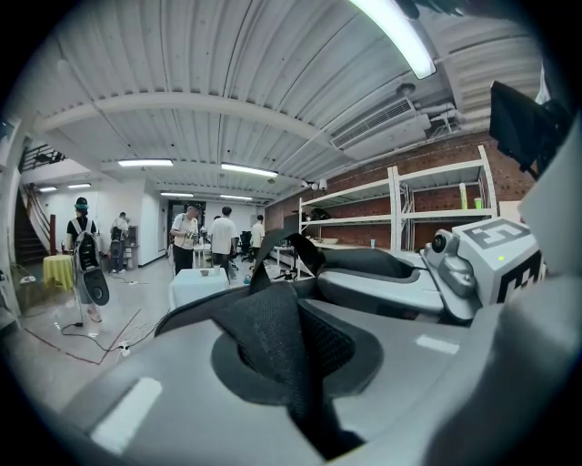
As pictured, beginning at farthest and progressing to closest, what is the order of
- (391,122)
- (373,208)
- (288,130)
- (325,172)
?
(325,172), (373,208), (288,130), (391,122)

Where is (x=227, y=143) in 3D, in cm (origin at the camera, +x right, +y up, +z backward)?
(-123.8, 179.8, -230.6)

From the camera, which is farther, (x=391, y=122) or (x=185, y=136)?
(x=185, y=136)

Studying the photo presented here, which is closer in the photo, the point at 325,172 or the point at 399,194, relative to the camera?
the point at 399,194

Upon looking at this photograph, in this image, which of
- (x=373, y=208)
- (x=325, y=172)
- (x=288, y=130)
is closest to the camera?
(x=288, y=130)

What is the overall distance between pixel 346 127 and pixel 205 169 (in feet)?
11.544

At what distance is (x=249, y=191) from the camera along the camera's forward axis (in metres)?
5.273

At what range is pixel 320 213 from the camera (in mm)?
2768

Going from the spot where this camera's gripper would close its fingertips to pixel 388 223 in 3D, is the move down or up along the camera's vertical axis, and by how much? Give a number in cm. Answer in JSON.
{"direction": "up", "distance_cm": 21.7}

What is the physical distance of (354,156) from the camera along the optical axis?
2111mm

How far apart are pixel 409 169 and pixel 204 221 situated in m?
6.296

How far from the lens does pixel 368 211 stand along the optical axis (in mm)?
2273

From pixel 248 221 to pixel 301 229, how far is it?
3.159 metres

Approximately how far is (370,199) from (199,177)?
485.4 centimetres

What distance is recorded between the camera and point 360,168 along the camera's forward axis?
239.7 centimetres

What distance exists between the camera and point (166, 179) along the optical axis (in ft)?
11.913

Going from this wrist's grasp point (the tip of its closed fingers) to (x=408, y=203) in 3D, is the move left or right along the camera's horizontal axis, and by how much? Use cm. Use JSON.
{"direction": "right", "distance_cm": 168.1}

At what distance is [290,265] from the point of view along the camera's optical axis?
4800 mm

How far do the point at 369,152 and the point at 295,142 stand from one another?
1368mm

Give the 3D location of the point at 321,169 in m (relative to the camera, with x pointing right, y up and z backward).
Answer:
(0.841, 1.719, -3.445)

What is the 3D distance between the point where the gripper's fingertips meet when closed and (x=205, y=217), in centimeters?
599.2

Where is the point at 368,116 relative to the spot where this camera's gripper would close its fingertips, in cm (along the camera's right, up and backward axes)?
(100.9, 157.9, -119.7)

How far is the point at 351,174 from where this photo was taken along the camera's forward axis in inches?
102.74

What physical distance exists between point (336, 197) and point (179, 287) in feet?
8.356

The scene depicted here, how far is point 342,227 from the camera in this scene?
9.254 ft

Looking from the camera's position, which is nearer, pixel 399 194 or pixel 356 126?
pixel 399 194

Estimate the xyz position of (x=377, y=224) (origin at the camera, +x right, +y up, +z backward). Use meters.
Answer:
(1.488, 0.158, -2.100)
